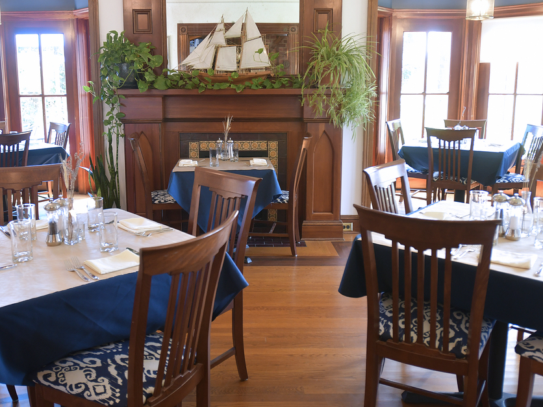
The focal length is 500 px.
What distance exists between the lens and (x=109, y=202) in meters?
4.61

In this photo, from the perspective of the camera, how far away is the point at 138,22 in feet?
14.3

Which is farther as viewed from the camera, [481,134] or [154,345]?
[481,134]

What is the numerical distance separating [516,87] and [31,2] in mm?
6539

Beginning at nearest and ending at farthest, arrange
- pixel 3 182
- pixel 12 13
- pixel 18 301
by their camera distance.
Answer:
1. pixel 18 301
2. pixel 3 182
3. pixel 12 13

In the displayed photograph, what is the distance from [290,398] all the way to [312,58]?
3.04m

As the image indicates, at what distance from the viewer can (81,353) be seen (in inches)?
70.0

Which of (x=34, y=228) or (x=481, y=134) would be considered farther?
(x=481, y=134)

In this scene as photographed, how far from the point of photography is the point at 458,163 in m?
4.95

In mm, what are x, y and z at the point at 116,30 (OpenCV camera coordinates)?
(-1431, -1595, 4382)

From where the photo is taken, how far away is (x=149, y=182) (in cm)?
417

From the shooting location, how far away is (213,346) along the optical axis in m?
2.91

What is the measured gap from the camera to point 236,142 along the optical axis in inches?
182

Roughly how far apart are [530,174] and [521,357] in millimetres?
888

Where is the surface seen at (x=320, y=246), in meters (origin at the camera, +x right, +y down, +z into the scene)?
(0.43, 0.37, 4.63)

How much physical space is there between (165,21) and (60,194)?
2.50 metres

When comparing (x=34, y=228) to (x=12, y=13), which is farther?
(x=12, y=13)

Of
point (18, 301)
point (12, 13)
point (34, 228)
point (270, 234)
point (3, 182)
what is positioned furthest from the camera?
point (12, 13)

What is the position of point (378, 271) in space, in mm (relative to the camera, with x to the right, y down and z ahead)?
(462, 289, 2273)

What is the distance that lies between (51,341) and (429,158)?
4121 mm

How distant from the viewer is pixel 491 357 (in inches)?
91.8

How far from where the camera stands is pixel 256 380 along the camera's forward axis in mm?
2597

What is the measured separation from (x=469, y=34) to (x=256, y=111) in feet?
12.9
